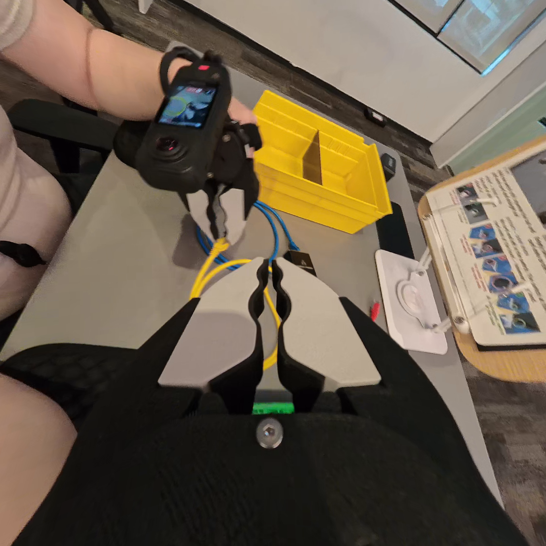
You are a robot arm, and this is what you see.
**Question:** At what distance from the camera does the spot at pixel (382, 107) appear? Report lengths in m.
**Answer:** approximately 2.680 metres

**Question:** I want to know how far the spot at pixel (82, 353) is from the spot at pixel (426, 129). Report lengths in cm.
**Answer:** approximately 386.9 centimetres

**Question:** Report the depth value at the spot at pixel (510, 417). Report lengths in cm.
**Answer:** approximately 153.9 centimetres

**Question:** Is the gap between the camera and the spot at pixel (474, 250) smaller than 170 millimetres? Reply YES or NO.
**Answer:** NO

